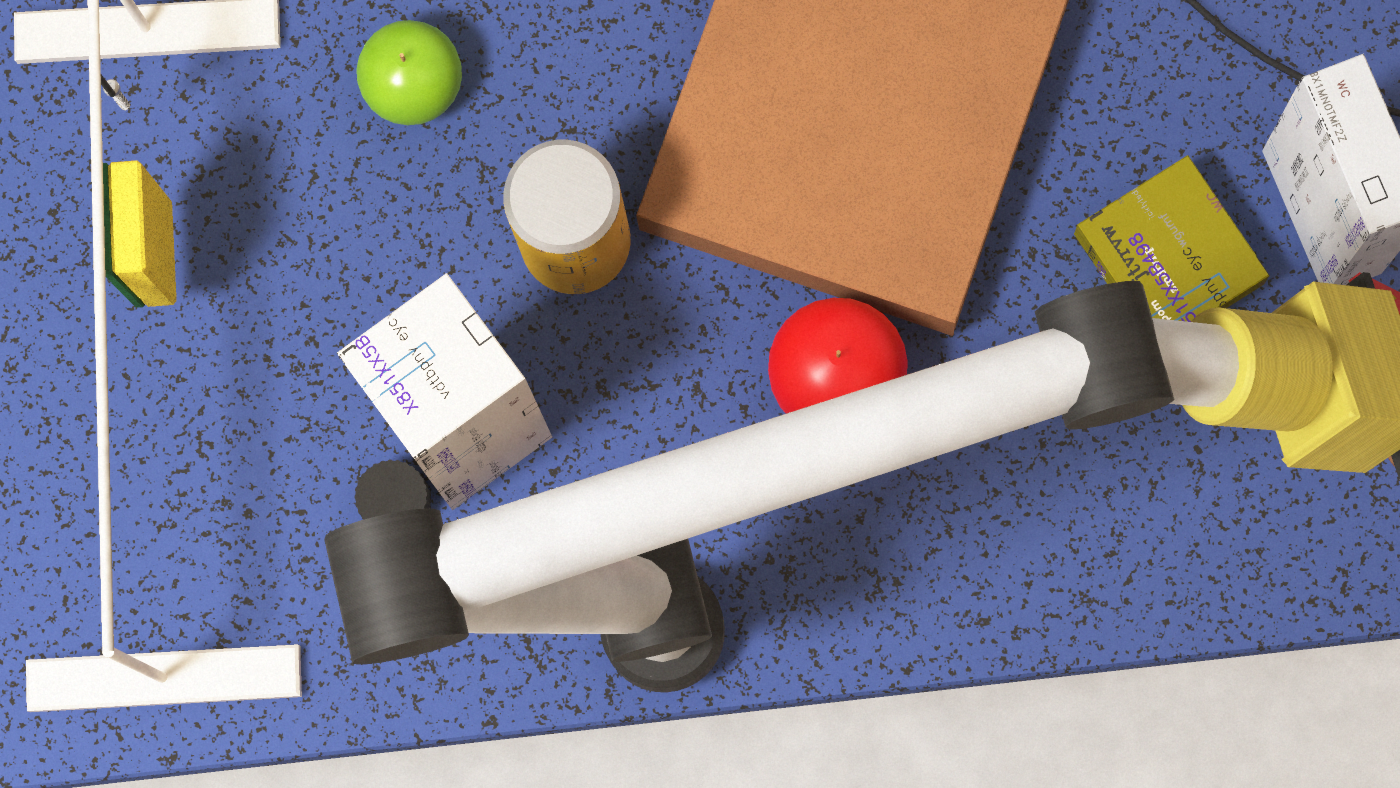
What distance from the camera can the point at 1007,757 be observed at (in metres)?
2.689

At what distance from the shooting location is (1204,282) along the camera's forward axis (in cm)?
199.1

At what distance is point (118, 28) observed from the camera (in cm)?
205.6

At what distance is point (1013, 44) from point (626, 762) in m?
0.885

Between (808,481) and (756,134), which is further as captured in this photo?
(756,134)

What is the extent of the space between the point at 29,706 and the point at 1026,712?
3.161 feet

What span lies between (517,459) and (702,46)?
26.7 cm

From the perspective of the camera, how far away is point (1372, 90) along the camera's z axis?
1865 millimetres

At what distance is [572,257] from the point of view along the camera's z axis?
1927mm

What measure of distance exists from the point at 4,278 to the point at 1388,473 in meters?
0.830

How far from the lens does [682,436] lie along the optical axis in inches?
79.29

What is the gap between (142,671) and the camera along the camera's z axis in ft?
6.300

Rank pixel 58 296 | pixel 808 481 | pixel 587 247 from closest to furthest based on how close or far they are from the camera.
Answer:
pixel 808 481, pixel 587 247, pixel 58 296

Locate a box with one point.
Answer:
[448,391]

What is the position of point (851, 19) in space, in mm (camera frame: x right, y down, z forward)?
(90, -221, 2013)

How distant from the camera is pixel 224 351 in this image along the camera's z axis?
2031 millimetres

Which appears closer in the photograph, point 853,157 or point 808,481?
point 808,481

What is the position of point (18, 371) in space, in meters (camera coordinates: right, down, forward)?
(-0.407, -0.013, 2.033)
